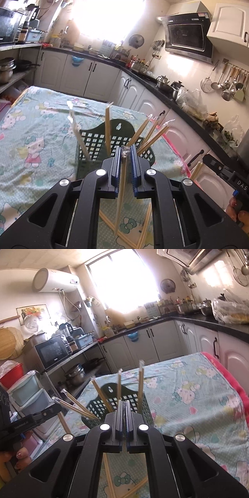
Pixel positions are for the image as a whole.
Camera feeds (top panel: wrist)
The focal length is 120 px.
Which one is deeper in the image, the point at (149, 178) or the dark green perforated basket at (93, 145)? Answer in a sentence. Of the dark green perforated basket at (93, 145) and the point at (149, 178), the camera is farther from the dark green perforated basket at (93, 145).
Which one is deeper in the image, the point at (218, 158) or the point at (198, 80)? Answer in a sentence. Of the point at (198, 80) and the point at (218, 158), the camera is farther from the point at (198, 80).
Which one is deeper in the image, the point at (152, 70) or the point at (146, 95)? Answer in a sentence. Of the point at (146, 95) and the point at (152, 70), the camera is farther from the point at (152, 70).
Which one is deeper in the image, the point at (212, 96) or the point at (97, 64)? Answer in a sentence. Of the point at (97, 64) and the point at (212, 96), the camera is farther from the point at (97, 64).
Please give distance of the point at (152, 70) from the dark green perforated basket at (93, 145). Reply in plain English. Straight-line distance, the point at (152, 70) to the dark green perforated basket at (93, 145): 195.3 cm.
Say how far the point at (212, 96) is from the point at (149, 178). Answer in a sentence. In the real scene, the point at (212, 96) and the point at (149, 178) are separated by 124.8 cm, point to point.
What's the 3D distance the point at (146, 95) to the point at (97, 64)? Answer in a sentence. The 3D distance between the point at (146, 95) and the point at (97, 64) comes to 96.1 cm.
